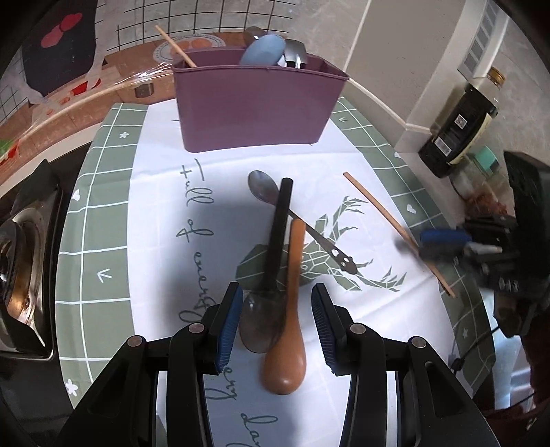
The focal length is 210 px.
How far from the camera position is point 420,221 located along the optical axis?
23.2 cm

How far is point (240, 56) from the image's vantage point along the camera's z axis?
18.7 centimetres

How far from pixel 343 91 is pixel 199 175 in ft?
1.18

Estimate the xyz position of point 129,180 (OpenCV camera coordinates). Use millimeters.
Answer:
(-157, -56, 182)

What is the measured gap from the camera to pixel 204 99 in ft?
0.54

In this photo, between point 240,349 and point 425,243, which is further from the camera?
point 425,243

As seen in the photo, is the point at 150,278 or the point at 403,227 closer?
the point at 150,278

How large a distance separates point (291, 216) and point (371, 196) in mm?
111

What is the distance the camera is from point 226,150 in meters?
0.23

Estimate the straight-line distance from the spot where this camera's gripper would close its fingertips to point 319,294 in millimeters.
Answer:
36

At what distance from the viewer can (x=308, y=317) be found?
0.15m

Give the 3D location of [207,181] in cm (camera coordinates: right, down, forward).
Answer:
(-6.9, -5.1, 20.2)

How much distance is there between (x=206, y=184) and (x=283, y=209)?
8.1cm

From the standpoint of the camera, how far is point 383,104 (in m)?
0.29

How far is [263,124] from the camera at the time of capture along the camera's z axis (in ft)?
0.71

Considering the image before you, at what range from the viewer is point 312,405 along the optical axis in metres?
0.12

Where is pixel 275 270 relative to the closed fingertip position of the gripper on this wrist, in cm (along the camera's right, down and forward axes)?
(0.0, -0.4, 3.8)

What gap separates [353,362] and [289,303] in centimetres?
9.1

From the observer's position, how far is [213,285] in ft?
0.51

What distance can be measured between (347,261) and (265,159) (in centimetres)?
14.3

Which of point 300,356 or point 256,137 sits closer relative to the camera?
point 300,356

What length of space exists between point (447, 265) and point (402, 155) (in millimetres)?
212

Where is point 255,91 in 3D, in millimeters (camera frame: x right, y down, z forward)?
(-20, -138, 174)

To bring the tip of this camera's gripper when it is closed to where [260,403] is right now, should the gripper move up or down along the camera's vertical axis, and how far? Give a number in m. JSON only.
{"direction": "down", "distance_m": 0.088}

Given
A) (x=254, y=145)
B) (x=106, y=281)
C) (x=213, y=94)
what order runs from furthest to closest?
1. (x=254, y=145)
2. (x=213, y=94)
3. (x=106, y=281)

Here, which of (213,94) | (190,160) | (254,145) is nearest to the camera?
(213,94)

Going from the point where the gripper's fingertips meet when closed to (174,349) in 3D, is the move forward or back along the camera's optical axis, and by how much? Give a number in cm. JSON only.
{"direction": "back", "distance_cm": 6.9}
